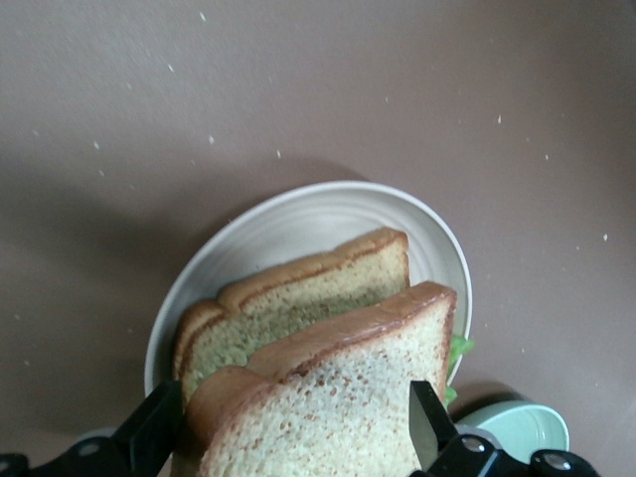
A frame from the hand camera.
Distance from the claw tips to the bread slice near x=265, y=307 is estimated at 4.7 centimeters.
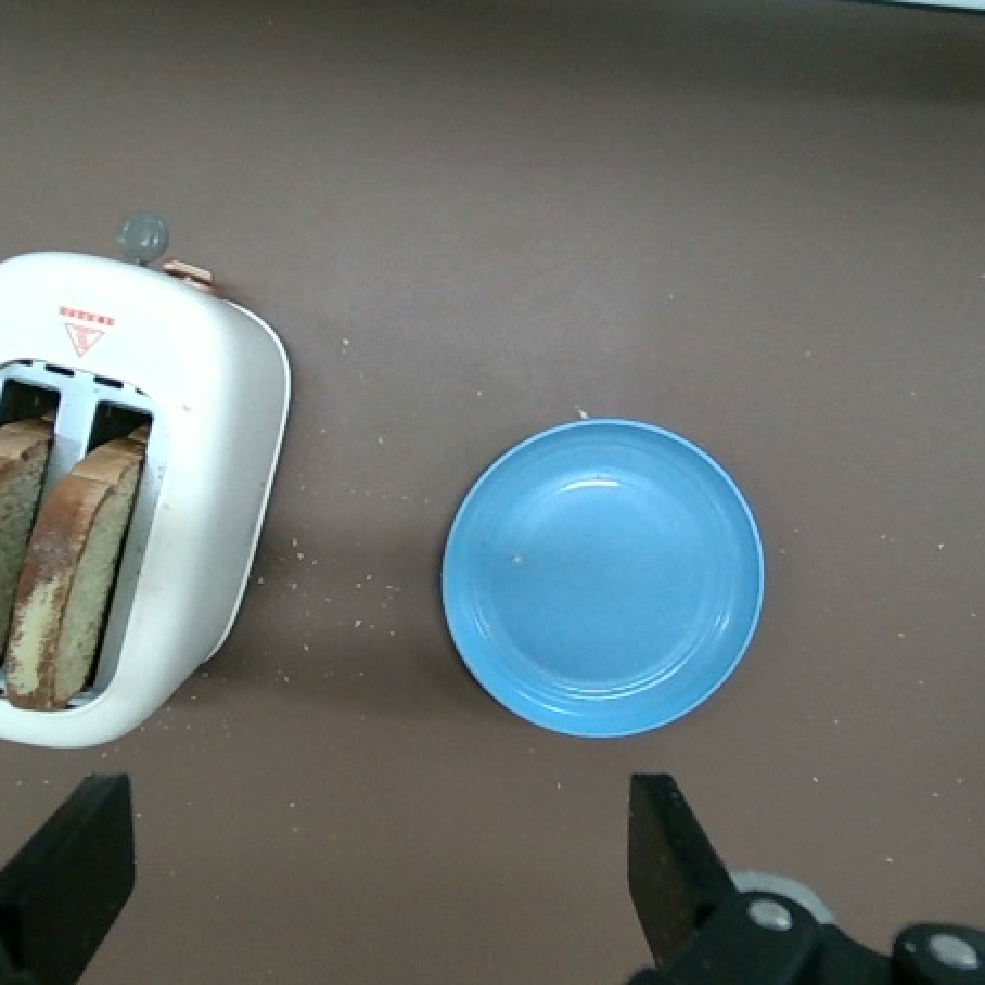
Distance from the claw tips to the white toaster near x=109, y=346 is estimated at 26.4 centimeters.
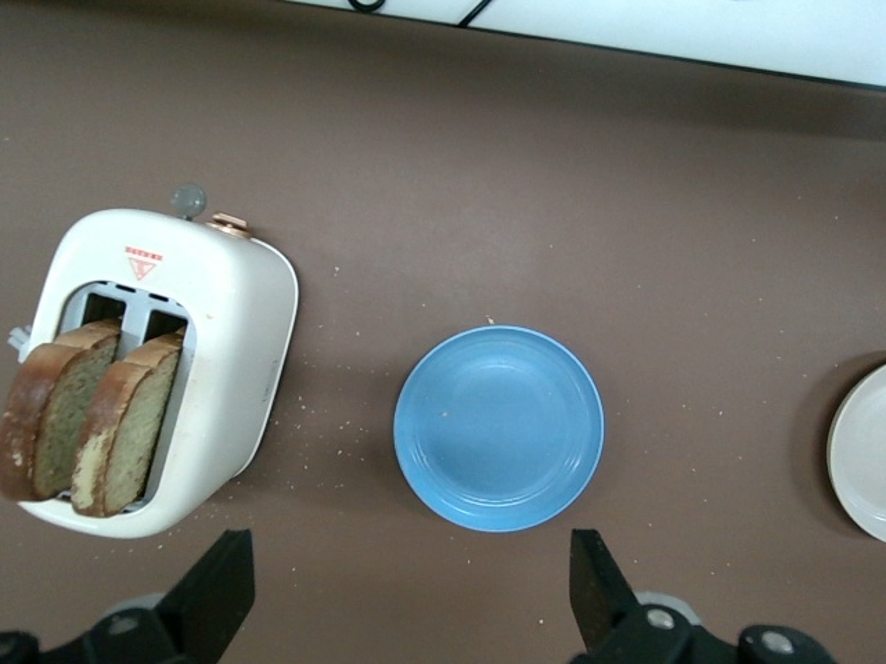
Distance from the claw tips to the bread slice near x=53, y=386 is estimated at 24.7 centimeters.
